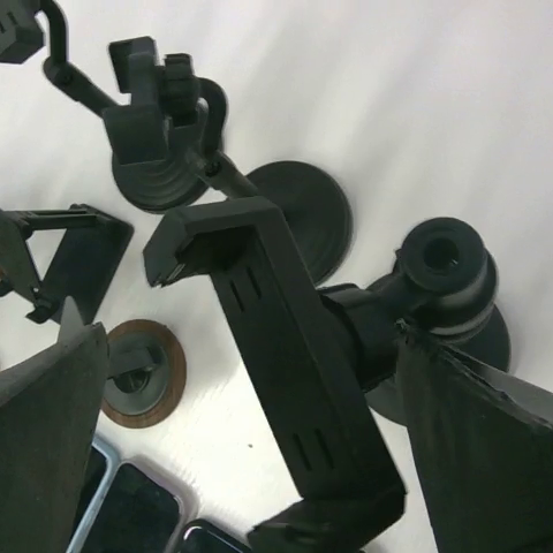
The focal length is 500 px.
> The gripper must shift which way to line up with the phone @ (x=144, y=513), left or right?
Easy: left.
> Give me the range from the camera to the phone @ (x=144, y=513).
40.2 centimetres.
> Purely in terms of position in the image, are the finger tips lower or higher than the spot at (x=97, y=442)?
In the image, the finger tips appear higher than the spot at (x=97, y=442).
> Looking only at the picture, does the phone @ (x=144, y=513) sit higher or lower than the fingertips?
In the picture, the phone @ (x=144, y=513) appears lower than the fingertips.
